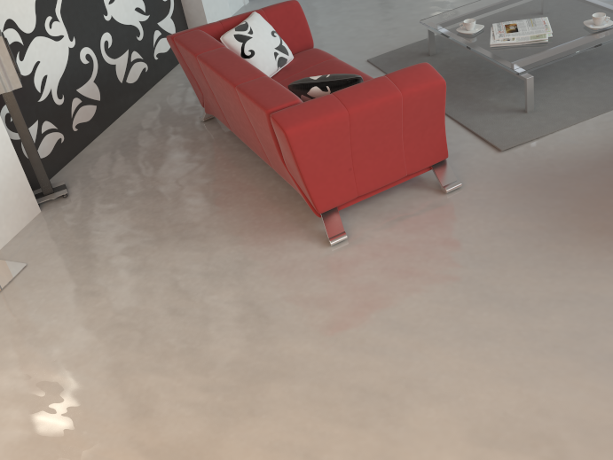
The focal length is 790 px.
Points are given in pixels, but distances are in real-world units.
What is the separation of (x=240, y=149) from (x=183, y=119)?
74cm

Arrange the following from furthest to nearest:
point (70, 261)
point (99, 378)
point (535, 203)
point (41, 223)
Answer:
point (41, 223)
point (70, 261)
point (535, 203)
point (99, 378)

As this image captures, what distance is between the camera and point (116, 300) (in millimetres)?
4004

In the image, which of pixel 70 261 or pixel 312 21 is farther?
pixel 312 21

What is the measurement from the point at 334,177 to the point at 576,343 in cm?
140

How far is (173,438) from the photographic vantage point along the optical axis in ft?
10.5

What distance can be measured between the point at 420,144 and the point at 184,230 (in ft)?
4.55

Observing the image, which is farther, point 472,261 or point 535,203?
point 535,203

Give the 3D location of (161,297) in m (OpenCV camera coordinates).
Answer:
(-0.74, 0.34, 3.96)

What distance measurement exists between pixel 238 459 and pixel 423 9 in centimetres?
453

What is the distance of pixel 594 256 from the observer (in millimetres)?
3678

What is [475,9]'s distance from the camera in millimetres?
5525

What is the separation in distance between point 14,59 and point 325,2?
3.38 metres

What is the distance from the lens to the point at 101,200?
485 centimetres

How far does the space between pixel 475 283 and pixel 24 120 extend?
2.82 m

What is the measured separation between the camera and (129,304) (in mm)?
3956

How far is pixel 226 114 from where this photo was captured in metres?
4.75

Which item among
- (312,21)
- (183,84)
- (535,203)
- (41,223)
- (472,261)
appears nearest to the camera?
(472,261)

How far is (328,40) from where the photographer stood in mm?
6311

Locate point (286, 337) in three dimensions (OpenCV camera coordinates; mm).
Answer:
(-90, 484, 3571)

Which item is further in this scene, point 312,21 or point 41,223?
point 312,21

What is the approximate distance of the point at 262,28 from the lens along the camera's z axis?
4974mm

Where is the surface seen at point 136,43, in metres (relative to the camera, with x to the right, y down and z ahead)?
(-1.31, -1.43, 5.92)
